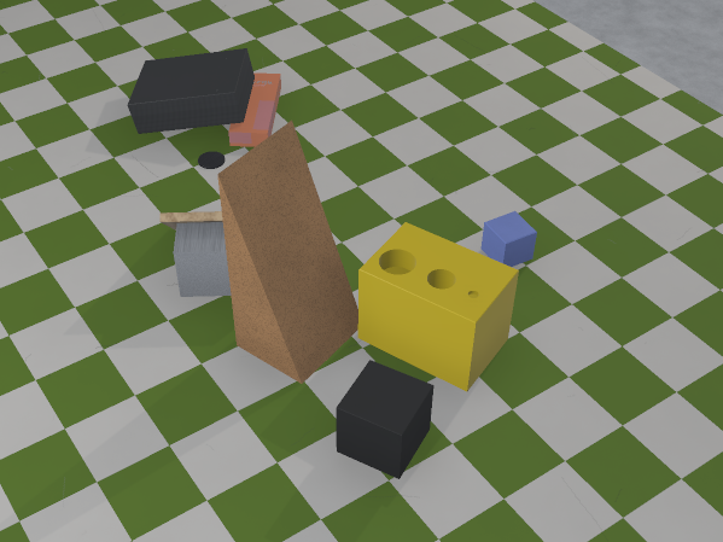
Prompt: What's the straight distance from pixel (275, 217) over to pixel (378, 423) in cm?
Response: 15

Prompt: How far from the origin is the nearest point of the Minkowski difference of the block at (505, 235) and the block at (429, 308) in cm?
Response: 6

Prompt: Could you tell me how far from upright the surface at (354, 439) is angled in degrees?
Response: 0

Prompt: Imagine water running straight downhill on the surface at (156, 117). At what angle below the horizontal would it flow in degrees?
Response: 90

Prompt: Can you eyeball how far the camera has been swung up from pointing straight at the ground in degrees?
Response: 47

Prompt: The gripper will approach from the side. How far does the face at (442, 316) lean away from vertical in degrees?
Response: 0

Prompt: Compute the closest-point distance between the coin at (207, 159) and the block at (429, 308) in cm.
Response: 22

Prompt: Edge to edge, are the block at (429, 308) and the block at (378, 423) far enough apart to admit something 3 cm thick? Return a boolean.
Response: True

